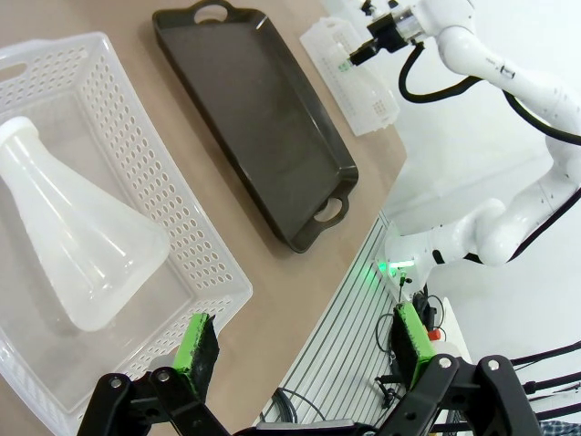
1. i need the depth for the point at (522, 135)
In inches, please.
That's 50.9 in.
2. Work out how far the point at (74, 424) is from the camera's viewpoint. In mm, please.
186 mm.
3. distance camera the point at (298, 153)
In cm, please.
Somewhere near 54.3 cm.
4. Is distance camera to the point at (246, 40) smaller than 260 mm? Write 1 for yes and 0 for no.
0
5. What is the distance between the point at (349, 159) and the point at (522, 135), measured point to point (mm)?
My estimate is 1248 mm.
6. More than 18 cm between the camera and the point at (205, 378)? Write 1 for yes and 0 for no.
0
